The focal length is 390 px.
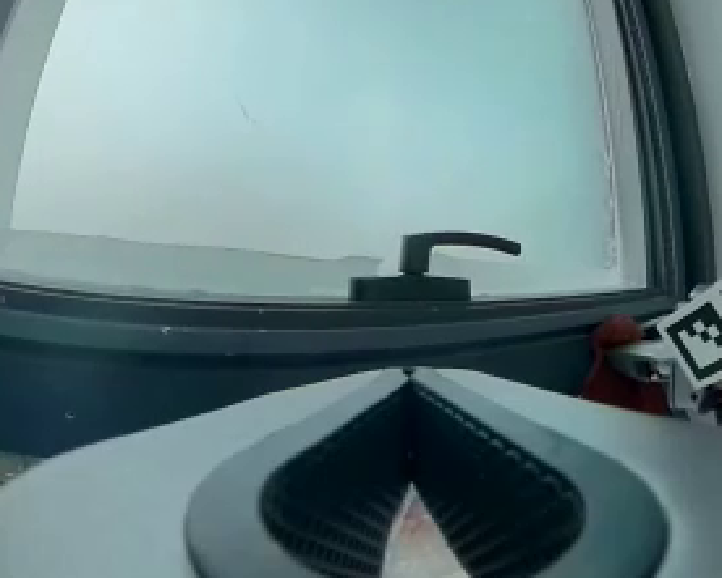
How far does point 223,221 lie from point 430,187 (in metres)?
0.206

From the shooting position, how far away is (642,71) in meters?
0.452

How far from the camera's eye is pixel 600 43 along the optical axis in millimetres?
501

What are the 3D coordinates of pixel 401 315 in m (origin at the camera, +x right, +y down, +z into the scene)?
(0.032, 0.021, 0.318)

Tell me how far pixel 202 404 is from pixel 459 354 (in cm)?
19.8

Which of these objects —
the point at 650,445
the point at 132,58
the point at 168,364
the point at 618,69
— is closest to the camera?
the point at 650,445

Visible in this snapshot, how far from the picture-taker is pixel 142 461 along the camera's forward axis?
0.246 feet

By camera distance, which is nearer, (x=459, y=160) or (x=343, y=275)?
(x=343, y=275)

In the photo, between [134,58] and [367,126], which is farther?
[367,126]

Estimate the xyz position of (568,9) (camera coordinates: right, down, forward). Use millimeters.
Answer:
(344, -447, 486)

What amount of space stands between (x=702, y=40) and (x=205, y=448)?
0.775 m

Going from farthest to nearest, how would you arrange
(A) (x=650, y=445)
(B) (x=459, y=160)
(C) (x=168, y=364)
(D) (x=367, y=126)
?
(B) (x=459, y=160) > (D) (x=367, y=126) > (C) (x=168, y=364) > (A) (x=650, y=445)

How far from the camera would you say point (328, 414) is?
9.5 cm

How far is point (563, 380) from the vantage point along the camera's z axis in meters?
0.393

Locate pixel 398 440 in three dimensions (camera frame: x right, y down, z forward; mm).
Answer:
(10, 42, 111)

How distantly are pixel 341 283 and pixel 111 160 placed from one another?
0.718 ft

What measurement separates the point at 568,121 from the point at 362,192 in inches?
13.74

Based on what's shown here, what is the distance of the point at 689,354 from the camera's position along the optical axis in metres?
0.260

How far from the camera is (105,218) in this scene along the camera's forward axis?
28.4 cm

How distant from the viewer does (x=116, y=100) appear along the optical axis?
275 millimetres

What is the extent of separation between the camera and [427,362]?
12.61 inches

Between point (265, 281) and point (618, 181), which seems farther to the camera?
point (618, 181)

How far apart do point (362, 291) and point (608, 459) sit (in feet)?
0.881
